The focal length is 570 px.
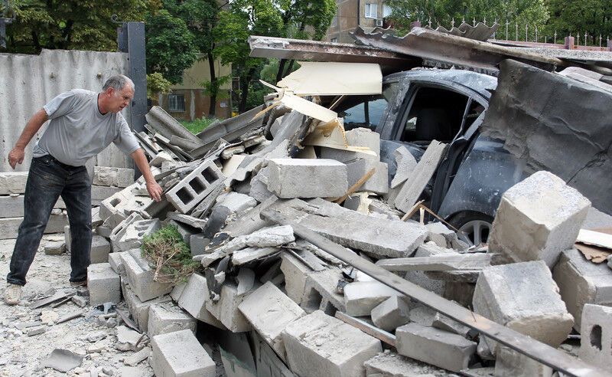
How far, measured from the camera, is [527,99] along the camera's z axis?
14.1 feet

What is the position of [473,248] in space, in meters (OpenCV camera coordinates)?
(1.17, 0.42, 4.02)

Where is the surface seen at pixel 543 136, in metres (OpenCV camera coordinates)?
(1.74, -0.38, 4.20)

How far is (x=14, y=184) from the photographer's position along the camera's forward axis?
7297 millimetres

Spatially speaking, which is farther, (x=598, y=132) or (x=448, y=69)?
(x=448, y=69)

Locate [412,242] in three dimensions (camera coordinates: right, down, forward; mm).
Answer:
(692, 350, 3719)

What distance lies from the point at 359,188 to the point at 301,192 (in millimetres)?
869

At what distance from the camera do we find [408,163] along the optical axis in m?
5.51

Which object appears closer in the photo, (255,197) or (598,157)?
(598,157)

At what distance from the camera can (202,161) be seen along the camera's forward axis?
661 centimetres

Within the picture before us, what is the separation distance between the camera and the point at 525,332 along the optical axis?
2.59 meters

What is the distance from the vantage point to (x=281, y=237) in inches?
152

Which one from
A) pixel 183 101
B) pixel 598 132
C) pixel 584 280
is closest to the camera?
pixel 584 280

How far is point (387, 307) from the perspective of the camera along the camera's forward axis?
3143mm

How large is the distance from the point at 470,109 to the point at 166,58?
2332cm

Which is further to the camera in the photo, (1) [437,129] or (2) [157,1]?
(2) [157,1]

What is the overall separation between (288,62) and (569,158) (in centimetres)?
2546

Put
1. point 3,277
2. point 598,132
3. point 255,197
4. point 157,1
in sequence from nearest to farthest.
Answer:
point 598,132
point 255,197
point 3,277
point 157,1

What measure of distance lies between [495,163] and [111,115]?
11.0 feet

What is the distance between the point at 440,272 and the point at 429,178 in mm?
2026

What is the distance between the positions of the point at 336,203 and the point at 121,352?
2.09 metres

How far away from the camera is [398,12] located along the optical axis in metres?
28.6

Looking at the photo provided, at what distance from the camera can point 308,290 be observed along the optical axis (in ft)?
12.1
